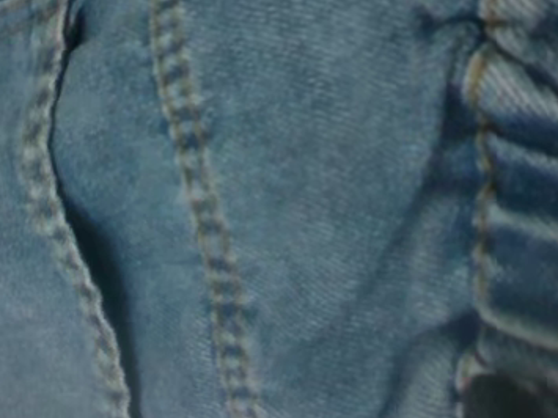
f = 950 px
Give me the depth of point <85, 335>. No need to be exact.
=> 19 cm
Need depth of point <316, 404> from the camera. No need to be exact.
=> 15 cm
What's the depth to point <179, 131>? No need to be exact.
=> 15 cm
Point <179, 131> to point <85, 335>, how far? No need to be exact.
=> 6 cm
